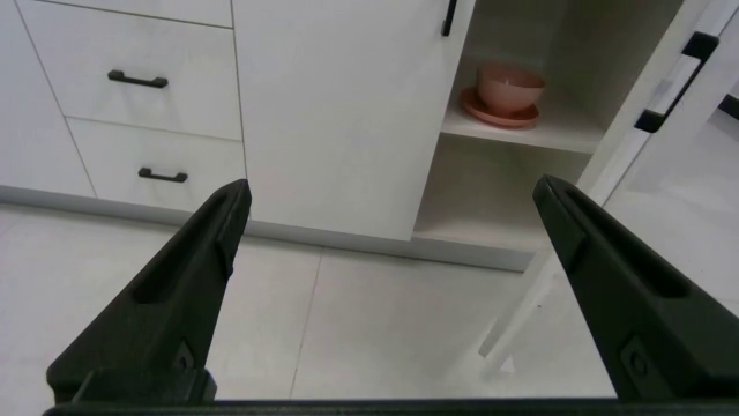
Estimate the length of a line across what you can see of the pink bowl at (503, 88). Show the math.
True size ≈ 12.2 cm
Edge pixels: (477, 84), (539, 94)
Size in the image = √((539 − 477)² + (94 − 84)²) = 63 px
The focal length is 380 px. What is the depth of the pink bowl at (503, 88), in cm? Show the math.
Depth = focal length × true size / size in the image = 380 × 12.2 / 63 = 73.6 cm
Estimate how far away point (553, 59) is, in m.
1.047
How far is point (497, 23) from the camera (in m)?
1.047
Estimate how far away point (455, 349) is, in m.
0.824
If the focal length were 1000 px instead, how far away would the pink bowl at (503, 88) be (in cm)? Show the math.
Depth = focal length × true size / size in the image = 1000 × 12.2 / 63 = 193.7 cm
